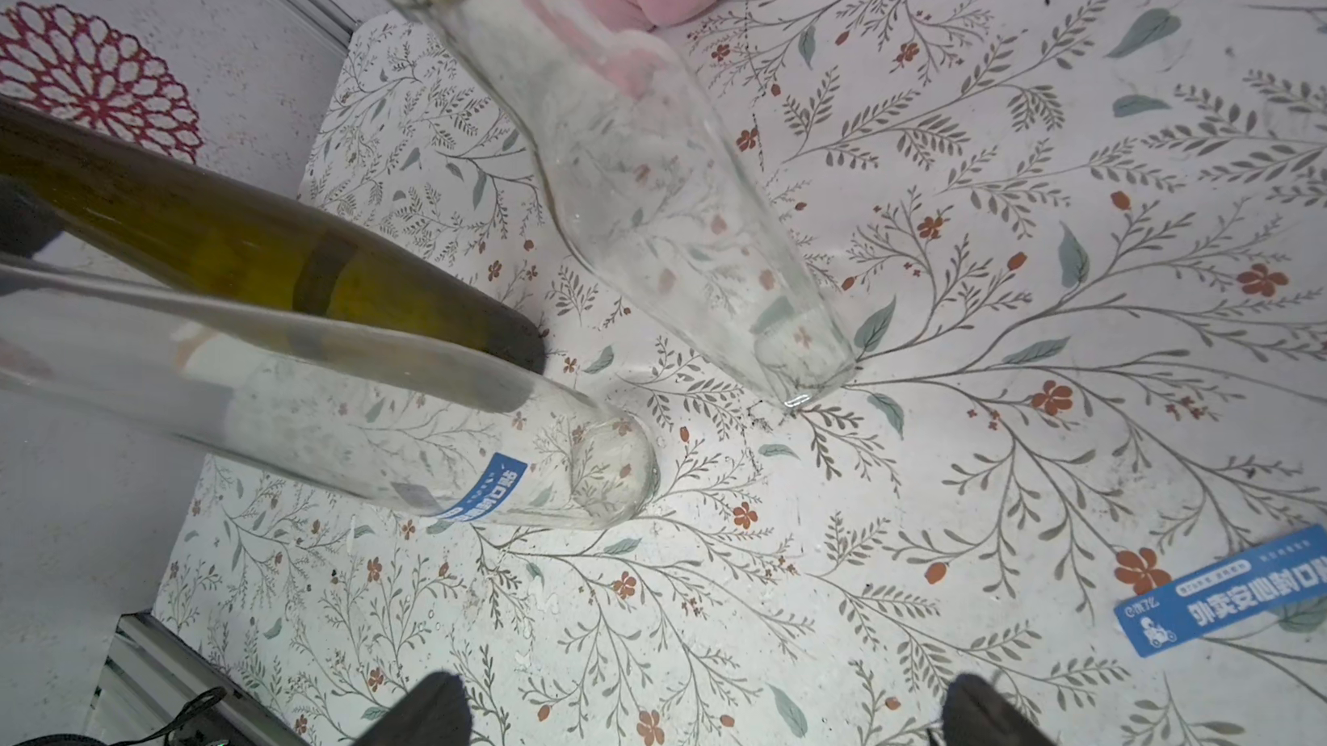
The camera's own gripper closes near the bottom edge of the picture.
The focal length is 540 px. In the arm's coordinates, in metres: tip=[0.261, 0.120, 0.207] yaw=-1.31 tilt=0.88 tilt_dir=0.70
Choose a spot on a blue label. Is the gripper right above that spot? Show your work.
Blue label: at (1295, 569)
Spot straight below the gripper: (894, 633)
Offset right in the picture ~ 0.150 m
Offset up in the picture ~ 0.026 m
Picture right, in the arm's axes = (cos(yaw), sin(yaw)) = (cos(-1.31), sin(-1.31)) = (0.258, -0.966)
Picture up, in the arm's axes = (-sin(yaw), cos(yaw)) = (0.966, 0.258)
Move = offset right * picture right + offset up * picture up = 0.150 * (0.258, -0.966) + 0.026 * (0.966, 0.258) = (0.064, -0.138) m
Goal = tip + move = (0.261, 0.120) + (0.064, -0.138) = (0.325, -0.018) m
Length of the move = sqrt(0.064**2 + (-0.138)**2) = 0.152 m
Lined up (within 0.02 m)? 0.152 >= 0.02, so no
